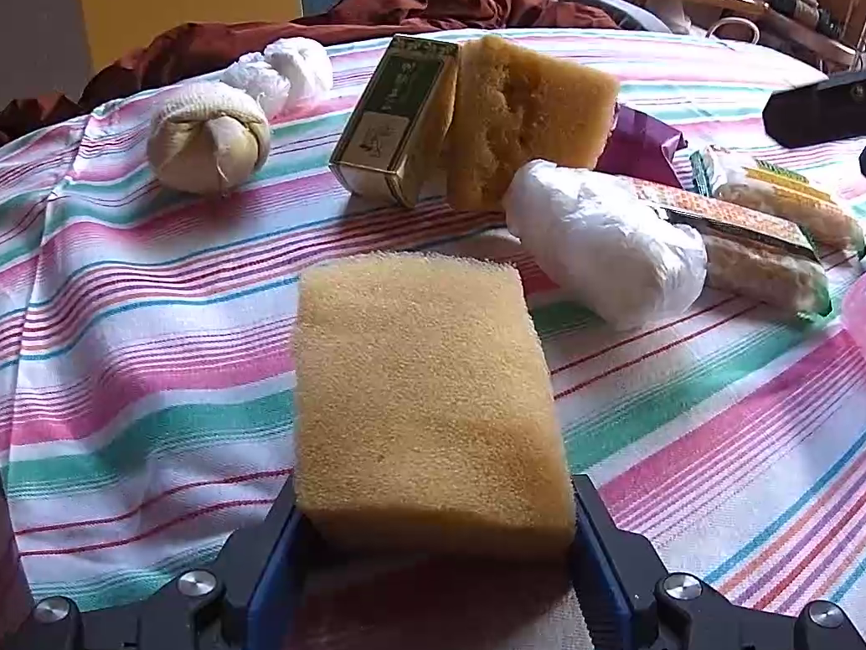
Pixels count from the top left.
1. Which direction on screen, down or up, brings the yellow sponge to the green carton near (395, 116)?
up
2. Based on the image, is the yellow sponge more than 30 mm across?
yes
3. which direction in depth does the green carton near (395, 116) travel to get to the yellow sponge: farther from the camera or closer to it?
closer
